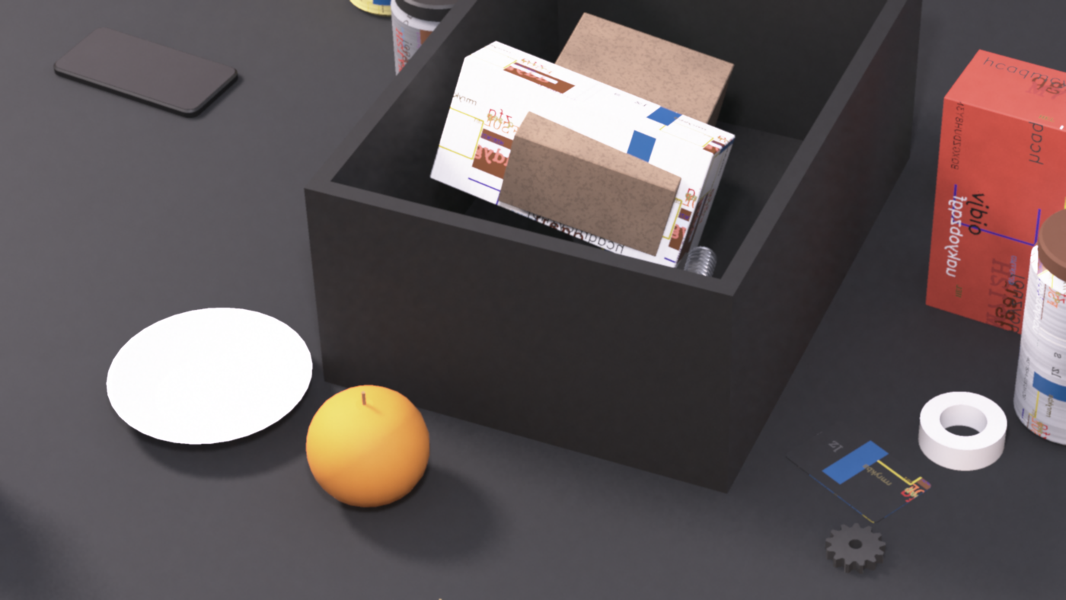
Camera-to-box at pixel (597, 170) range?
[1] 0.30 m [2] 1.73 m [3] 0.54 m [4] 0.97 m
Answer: 2
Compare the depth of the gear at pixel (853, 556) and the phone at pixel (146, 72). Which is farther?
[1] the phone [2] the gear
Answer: 1
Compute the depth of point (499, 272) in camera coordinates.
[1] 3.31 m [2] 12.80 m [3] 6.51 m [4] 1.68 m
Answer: 4
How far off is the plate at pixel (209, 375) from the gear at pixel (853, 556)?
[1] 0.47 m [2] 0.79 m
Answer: 1
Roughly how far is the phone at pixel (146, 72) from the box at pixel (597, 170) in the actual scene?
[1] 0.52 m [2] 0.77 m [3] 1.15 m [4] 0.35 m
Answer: 1
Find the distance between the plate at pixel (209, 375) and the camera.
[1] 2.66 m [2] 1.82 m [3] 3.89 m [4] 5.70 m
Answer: 2
